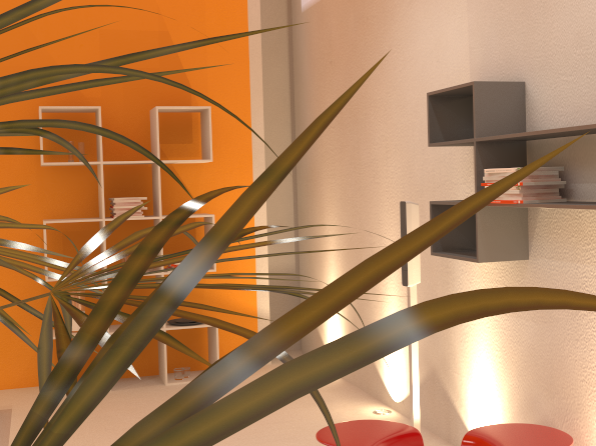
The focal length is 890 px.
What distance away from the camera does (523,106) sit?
387 cm

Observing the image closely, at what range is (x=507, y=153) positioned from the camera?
386 centimetres

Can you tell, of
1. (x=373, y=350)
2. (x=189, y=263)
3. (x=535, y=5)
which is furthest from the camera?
(x=535, y=5)

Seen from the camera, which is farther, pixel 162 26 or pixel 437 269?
pixel 162 26

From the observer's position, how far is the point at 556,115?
365cm

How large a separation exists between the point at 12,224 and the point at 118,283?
167 cm

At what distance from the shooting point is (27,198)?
21.3 feet

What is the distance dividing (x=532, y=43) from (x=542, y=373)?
1.44 meters

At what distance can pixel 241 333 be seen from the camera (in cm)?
128

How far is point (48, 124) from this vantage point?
124 cm

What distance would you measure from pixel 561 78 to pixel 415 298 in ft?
4.98

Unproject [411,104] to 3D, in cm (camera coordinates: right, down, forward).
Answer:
(65, -68, 507)

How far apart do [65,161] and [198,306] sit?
219 inches

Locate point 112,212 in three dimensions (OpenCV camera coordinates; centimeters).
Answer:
(-133, -8, 645)

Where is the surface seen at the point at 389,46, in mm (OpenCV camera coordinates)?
(552, -1071, 5346)

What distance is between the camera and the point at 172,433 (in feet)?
2.20

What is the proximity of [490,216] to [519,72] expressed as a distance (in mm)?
665

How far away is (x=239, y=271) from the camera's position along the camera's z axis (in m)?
6.96

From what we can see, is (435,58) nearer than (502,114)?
No

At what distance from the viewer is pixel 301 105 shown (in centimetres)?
717

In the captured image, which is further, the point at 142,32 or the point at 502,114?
the point at 142,32

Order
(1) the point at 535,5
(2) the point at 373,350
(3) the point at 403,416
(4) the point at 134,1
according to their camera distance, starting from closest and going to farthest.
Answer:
(2) the point at 373,350 → (1) the point at 535,5 → (3) the point at 403,416 → (4) the point at 134,1

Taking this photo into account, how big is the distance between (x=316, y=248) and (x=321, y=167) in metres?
0.66
